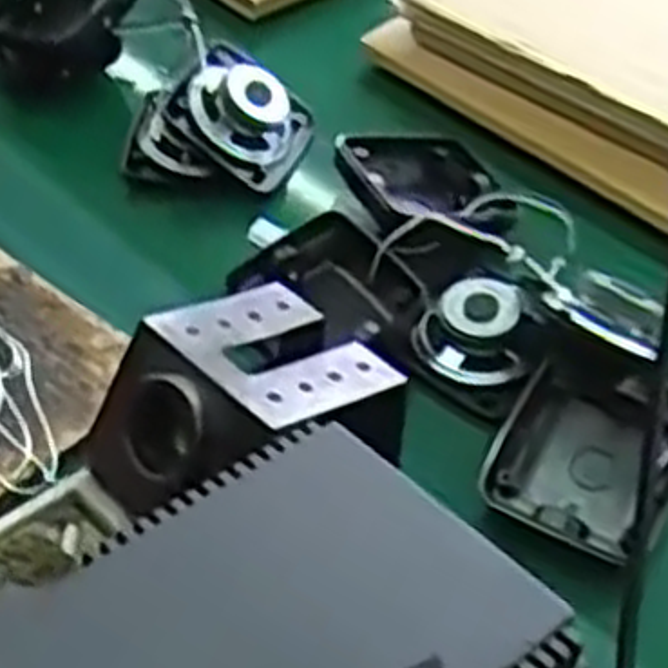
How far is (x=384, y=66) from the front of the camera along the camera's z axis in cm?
68.8

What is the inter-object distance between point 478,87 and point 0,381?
1.007 ft

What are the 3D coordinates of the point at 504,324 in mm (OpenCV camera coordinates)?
(70, -3, 528)

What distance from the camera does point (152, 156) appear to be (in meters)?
0.619

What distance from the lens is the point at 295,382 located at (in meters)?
0.421

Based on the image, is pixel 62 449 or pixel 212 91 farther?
pixel 212 91

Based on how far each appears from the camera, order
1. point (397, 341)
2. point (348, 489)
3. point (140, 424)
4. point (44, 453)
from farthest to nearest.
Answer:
1. point (397, 341)
2. point (44, 453)
3. point (140, 424)
4. point (348, 489)

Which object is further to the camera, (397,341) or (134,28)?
(134,28)

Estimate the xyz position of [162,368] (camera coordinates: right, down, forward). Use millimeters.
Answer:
(-57, 11, 420)

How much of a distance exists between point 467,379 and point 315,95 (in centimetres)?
20.4

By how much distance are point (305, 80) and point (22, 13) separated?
15.4cm

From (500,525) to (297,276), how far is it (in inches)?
5.71

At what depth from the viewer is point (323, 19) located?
2.372 feet

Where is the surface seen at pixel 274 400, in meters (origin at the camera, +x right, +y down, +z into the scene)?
(-0.019, 0.021, 0.408)

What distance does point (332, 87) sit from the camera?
67.3 centimetres

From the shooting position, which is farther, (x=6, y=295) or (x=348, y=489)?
(x=6, y=295)

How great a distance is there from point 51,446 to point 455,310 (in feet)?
0.570

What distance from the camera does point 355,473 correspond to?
1.244ft

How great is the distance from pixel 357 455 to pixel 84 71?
36.0cm

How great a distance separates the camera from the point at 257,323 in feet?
1.468

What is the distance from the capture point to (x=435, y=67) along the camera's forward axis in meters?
0.677

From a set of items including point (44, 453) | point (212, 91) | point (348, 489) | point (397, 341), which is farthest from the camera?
point (212, 91)

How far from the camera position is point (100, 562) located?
34.0 centimetres
